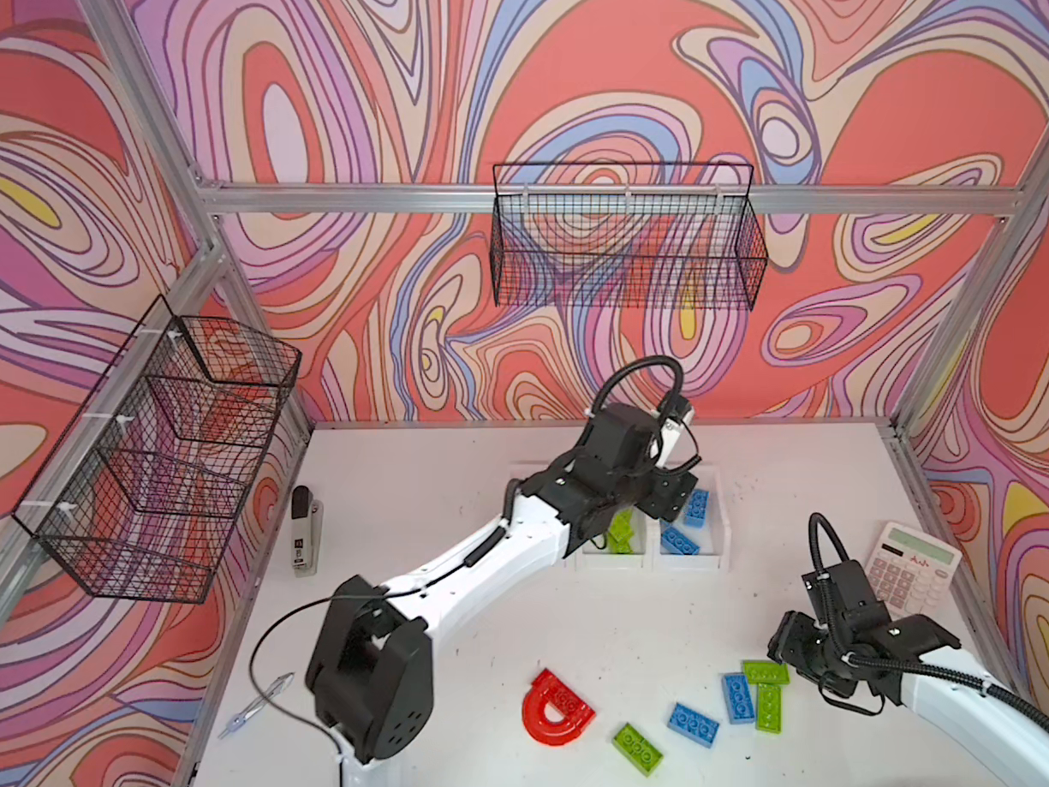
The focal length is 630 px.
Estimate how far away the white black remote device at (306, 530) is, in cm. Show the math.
True span ~ 16.1 cm
Opposite edges: (306, 483), (306, 576)
Span in pixels = 576 - 483 = 93 px
Depth = focal length * true span / span in pixels = 630 * 16.1 / 93 = 109.1 cm
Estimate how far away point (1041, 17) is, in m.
0.785
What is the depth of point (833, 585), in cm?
67.3
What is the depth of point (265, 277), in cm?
102.8
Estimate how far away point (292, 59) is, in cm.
81.0
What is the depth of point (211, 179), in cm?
90.2
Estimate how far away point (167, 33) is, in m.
0.778
